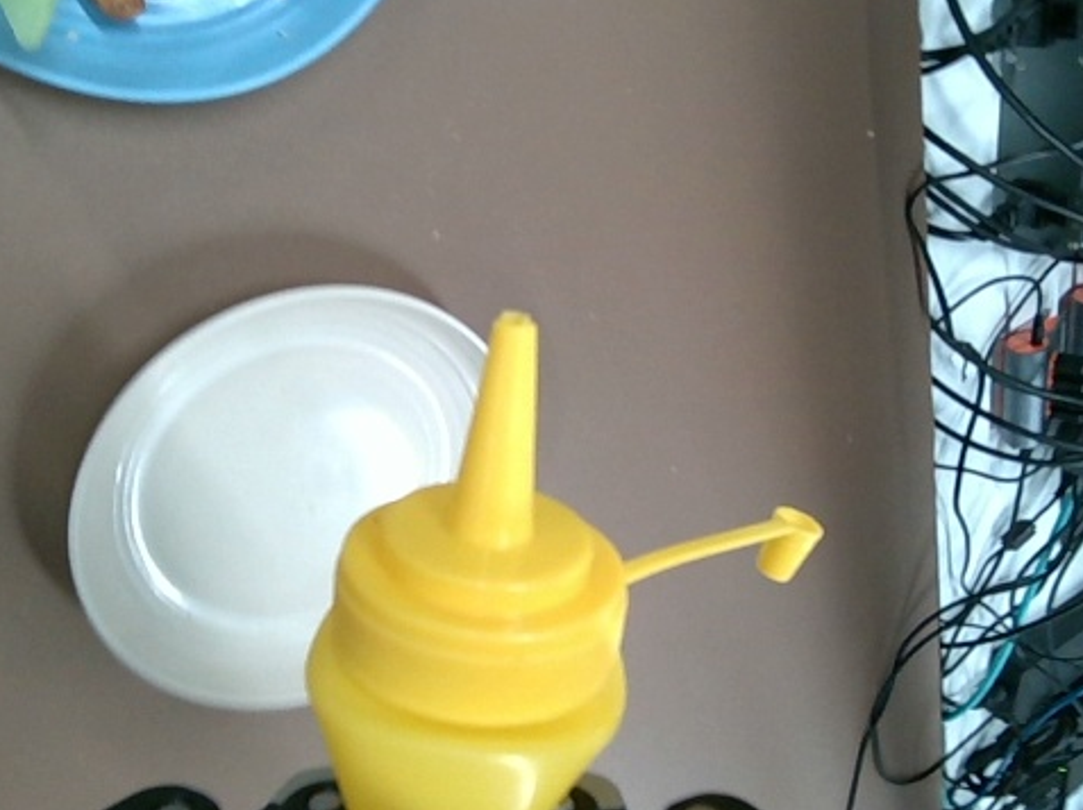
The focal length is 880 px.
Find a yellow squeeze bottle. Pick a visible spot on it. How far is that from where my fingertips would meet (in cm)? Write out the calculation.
Where the fingertips would meet: at (470, 739), depth ≈ 16.4 cm
Yellow squeeze bottle: at (464, 675), depth ≈ 9.9 cm
Forward = object depth - fingertip depth = 9.9 - 16.4 = -6.5 cm
Right of the fingertips ≈ 0.4 cm
Down from the fingertips ≈ -3.1 cm
Distance = √(forward² + right² + down²) = √((-6.5)² + 0.4² + (-3.1)²) = 7.2 cm
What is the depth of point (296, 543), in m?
0.396
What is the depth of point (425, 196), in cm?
37.1
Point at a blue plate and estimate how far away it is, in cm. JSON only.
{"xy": [266, 7], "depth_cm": 30.2}
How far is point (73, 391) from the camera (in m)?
0.325
